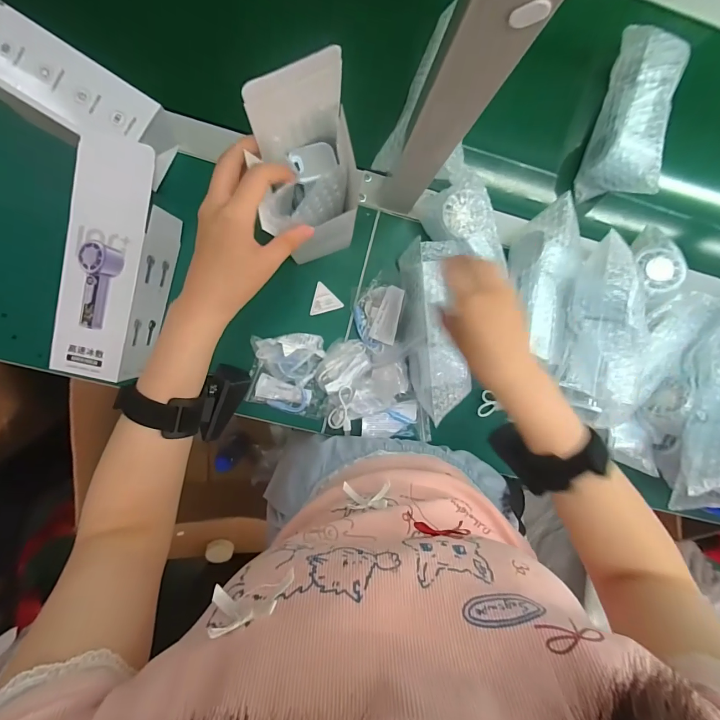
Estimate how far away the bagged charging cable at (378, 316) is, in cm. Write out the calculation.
Edge pixels: (378, 284), (378, 347)
True span ≈ 7.9 cm
Apparent span = 347 − 284 = 63 px
Focal length ≈ 380 px
Distance from the camera = focal length × true span / apparent span = 380 × 7.9 / 63 = 47.7 cm
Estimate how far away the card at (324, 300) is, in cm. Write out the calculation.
Edge pixels: (311, 305), (344, 305)
True span ≈ 4.3 cm
Apparent span = 344 − 311 = 33 px
Distance from the camera = focal length × true span / apparent span = 380 × 4.3 / 33 = 49.5 cm
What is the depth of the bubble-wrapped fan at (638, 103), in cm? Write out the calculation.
Edge pixels: (637, 24), (578, 204)
True span ≈ 22.8 cm
Apparent span = √((637 − 578)² + (204 − 24)²) = 189 px
Distance from the camera = focal length × true span / apparent span = 380 × 22.8 / 189 = 45.8 cm
